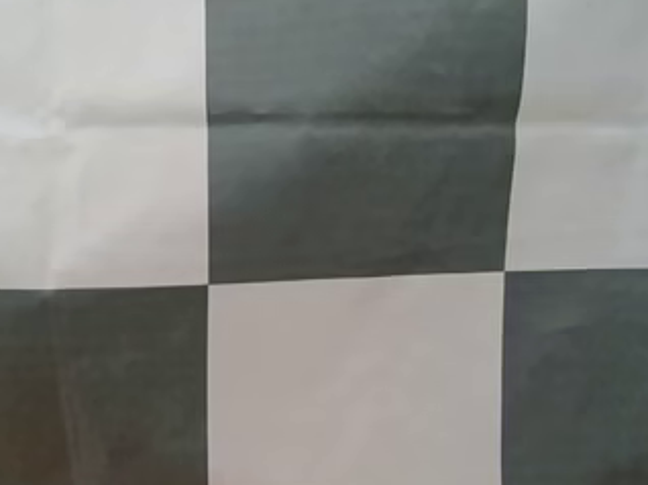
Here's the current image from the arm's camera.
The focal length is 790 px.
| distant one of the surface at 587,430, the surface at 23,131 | the surface at 587,430 |
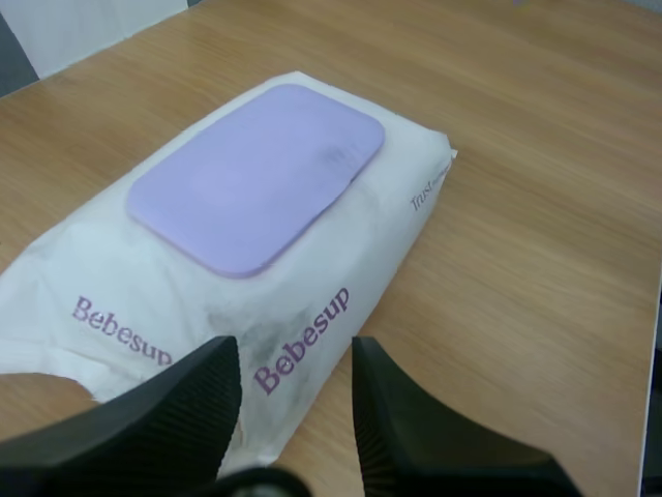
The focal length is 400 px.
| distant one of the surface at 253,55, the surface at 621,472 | the surface at 253,55 |
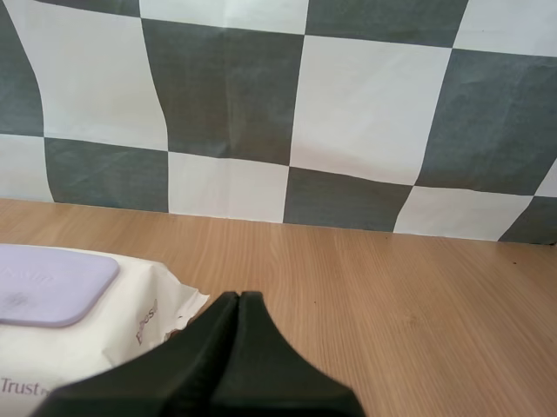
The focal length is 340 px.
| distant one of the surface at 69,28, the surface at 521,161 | the surface at 521,161 |
